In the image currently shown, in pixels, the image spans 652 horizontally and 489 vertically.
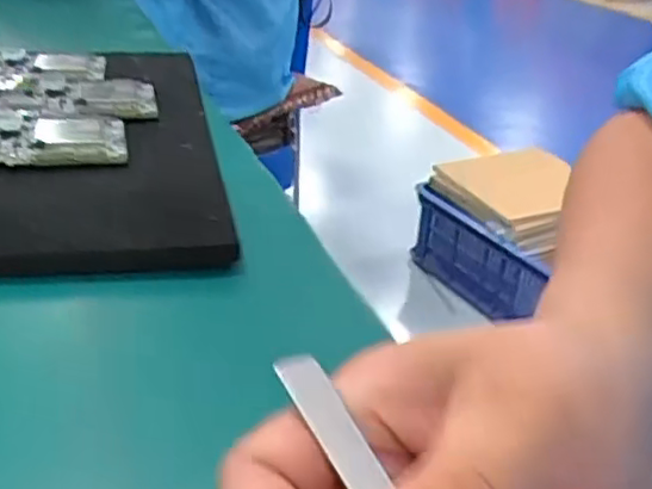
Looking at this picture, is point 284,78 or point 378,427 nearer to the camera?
point 378,427

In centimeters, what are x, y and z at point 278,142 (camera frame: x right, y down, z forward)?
(-7.8, -16.6, 122.8)

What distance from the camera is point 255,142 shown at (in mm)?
1208

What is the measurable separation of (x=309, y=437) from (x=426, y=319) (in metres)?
1.463

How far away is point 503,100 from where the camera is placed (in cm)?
256.9

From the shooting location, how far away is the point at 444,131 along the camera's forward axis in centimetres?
259.1

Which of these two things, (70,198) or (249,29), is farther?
(249,29)

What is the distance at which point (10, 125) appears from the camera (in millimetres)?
436

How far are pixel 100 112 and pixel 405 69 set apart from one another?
214.4cm

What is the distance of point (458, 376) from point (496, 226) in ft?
4.413

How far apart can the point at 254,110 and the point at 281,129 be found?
0.314ft

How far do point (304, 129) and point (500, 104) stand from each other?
70.3cm

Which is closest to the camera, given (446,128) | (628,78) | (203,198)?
(628,78)

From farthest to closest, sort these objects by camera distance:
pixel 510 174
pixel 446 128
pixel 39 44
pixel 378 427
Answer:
pixel 446 128
pixel 510 174
pixel 39 44
pixel 378 427

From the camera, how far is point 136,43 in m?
0.696

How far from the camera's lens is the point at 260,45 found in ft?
3.700

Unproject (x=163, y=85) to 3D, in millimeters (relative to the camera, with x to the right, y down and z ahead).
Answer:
(-115, -113, 529)

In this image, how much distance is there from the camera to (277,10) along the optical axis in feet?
3.578

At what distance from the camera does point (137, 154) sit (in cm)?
43.7

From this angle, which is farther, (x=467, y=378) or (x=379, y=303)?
(x=379, y=303)

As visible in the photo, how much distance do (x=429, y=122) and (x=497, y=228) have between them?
114.5 centimetres

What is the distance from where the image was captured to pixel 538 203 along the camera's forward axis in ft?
6.231

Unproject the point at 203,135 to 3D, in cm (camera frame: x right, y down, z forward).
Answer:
(-7.7, -6.9, 47.1)
